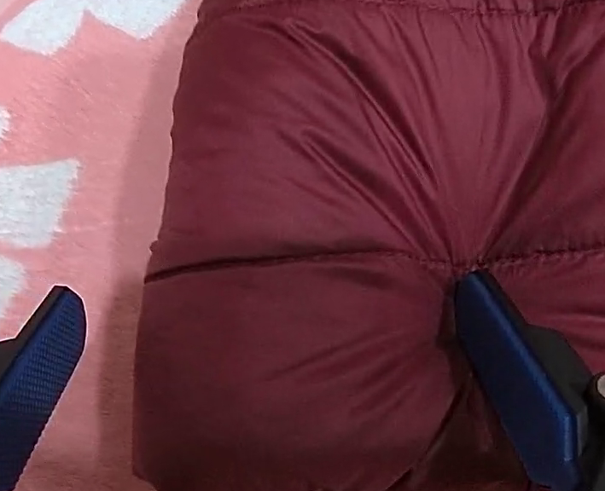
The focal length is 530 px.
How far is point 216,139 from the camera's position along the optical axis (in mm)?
109

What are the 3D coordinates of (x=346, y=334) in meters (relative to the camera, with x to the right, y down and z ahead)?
(0.008, 0.016, 0.096)

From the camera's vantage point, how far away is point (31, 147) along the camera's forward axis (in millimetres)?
183

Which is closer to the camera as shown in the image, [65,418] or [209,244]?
[209,244]

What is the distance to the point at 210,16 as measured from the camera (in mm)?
122

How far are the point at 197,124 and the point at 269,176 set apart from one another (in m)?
0.023

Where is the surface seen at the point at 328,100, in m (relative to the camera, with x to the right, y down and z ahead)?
(0.006, -0.030, 0.105)

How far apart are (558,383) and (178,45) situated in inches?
7.76

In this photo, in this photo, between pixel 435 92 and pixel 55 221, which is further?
pixel 55 221

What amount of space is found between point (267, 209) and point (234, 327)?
24mm

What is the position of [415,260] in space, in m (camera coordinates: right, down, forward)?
(0.023, 0.003, 0.105)

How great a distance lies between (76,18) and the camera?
0.220 meters

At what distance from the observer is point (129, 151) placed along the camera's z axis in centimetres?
18.2

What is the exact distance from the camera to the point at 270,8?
0.111 m

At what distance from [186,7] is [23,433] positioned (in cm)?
20.4

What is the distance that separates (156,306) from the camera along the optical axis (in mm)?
104

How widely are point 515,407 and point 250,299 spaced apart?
0.052 meters

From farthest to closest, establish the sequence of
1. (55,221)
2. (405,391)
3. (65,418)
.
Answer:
(55,221), (65,418), (405,391)

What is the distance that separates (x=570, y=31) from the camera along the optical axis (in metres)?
0.098

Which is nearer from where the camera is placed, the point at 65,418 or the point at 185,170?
the point at 185,170

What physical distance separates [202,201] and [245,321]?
1.07 inches

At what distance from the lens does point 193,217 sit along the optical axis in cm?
10.6

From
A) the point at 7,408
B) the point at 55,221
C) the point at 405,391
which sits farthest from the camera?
the point at 55,221
